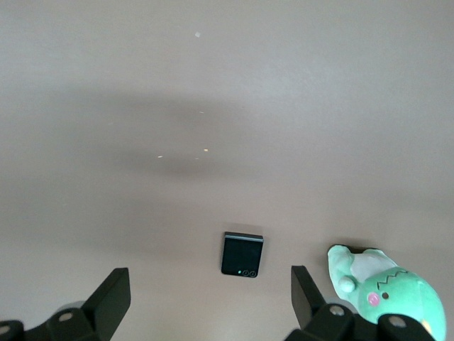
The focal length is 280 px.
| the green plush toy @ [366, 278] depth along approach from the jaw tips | 22.2 cm. |
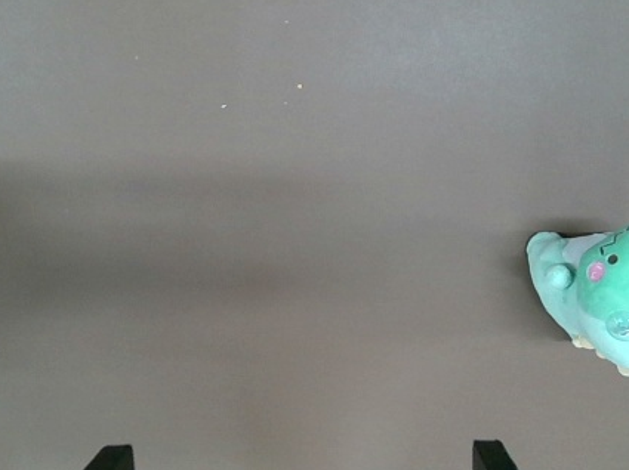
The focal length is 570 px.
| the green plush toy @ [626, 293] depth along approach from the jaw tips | 28.8 cm. |
